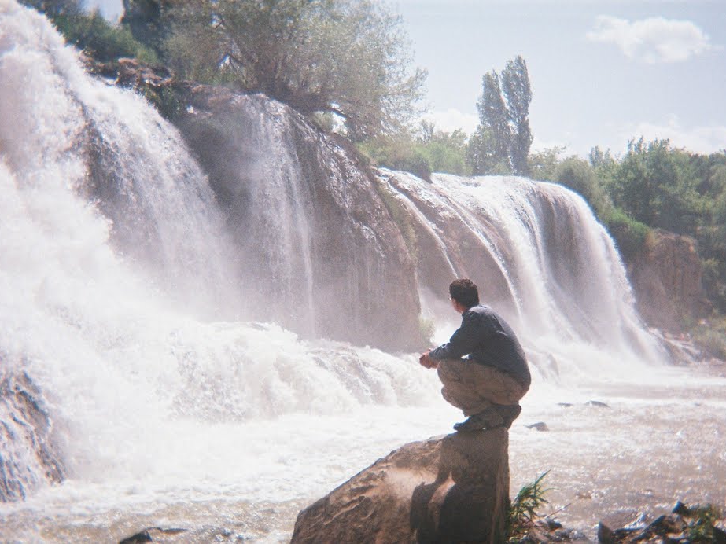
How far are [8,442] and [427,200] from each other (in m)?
16.5

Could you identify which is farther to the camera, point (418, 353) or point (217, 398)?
point (418, 353)

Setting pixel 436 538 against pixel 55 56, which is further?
pixel 55 56

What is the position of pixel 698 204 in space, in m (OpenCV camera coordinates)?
(18.41, -3.69, 37.01)

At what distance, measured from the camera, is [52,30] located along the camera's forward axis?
1197 cm

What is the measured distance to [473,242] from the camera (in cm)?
2100

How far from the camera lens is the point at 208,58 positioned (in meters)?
17.1

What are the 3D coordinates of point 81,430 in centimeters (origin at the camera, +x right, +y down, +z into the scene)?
(-272, 153, 660)

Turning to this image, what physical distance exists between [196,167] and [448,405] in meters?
6.82

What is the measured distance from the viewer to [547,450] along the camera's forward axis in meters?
7.96

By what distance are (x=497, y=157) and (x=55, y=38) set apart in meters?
46.2

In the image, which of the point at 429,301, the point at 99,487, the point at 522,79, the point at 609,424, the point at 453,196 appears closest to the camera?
the point at 99,487

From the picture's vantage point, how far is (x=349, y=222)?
15.5 m

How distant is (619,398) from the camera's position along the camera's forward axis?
13534 millimetres

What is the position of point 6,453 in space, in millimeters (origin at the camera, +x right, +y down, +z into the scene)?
(-3006, 1530, 5775)

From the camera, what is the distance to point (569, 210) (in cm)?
2722

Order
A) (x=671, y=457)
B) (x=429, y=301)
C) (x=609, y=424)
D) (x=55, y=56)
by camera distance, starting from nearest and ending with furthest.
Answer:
1. (x=671, y=457)
2. (x=609, y=424)
3. (x=55, y=56)
4. (x=429, y=301)

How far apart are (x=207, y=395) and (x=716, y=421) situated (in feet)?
25.5

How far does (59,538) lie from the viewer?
4.93 meters

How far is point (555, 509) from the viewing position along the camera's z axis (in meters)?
5.74

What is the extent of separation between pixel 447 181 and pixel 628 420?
15906 mm

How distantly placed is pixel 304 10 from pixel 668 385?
13.0m

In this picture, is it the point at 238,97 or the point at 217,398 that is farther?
the point at 238,97
